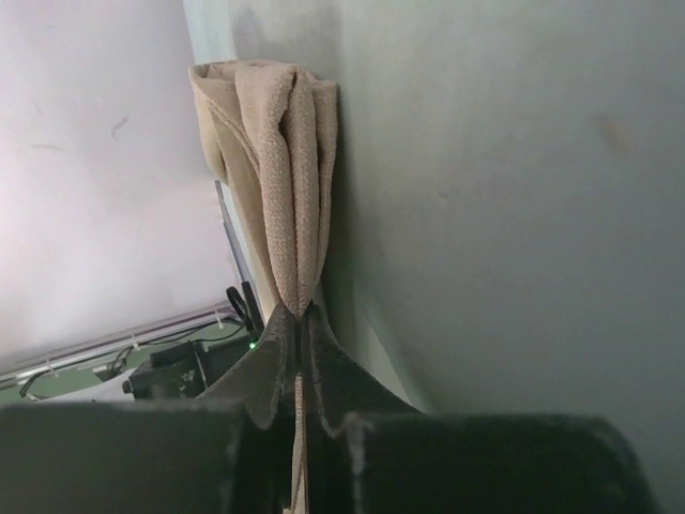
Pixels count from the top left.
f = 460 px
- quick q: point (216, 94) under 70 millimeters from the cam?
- no
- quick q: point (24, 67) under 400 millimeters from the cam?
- no
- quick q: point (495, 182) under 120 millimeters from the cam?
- yes
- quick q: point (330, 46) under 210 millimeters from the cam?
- yes
